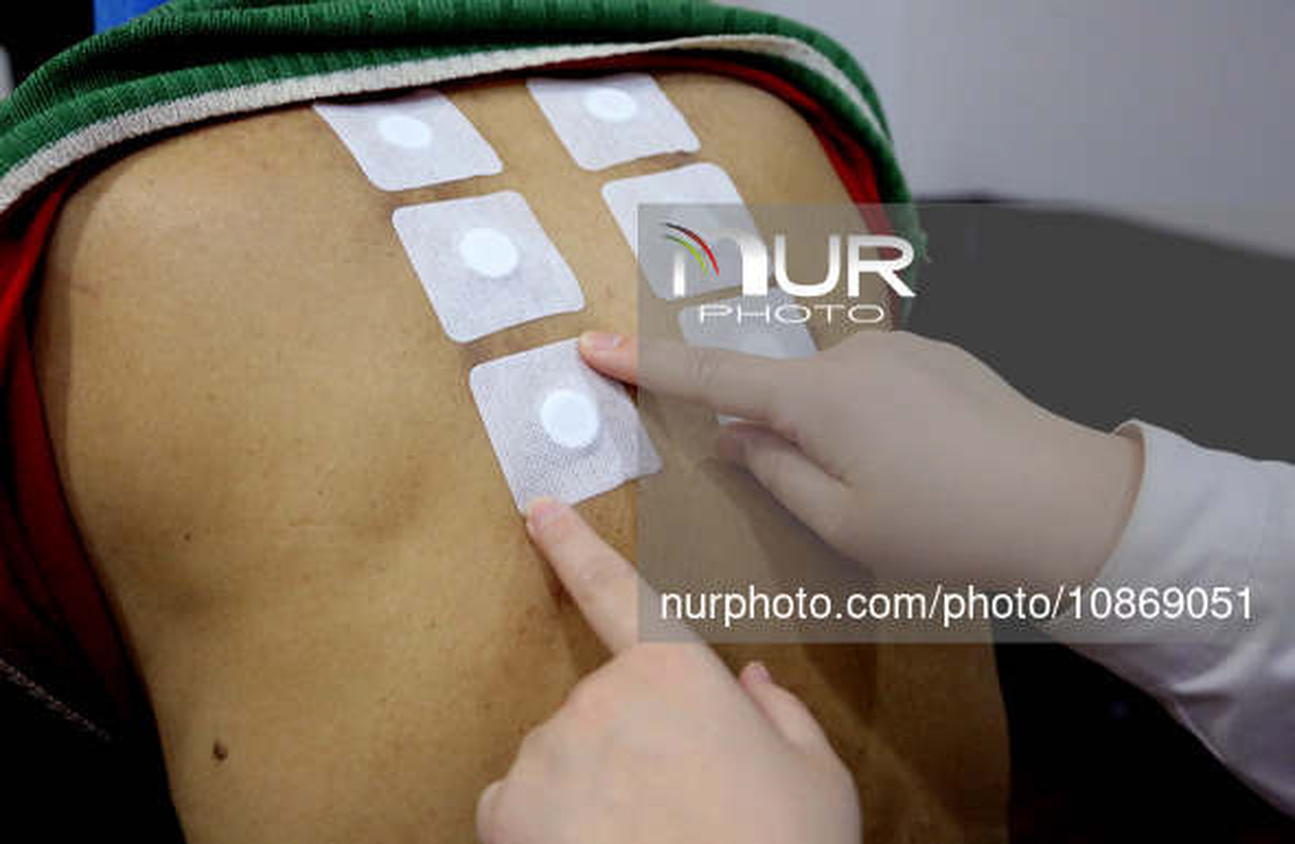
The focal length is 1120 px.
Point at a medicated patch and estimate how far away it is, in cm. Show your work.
Location: (487, 264)
Opposite edges: (393, 218), (581, 308)
Span in the image = √((581 − 393)² + (308 − 218)²) = 208 px
True span ≈ 7.3 cm
Depth = focal length × true span ÷ span in the image = 1120 × 7.3 ÷ 208 = 39.3 cm
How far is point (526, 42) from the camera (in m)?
0.454
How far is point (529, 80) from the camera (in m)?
0.454
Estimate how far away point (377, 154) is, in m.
0.395
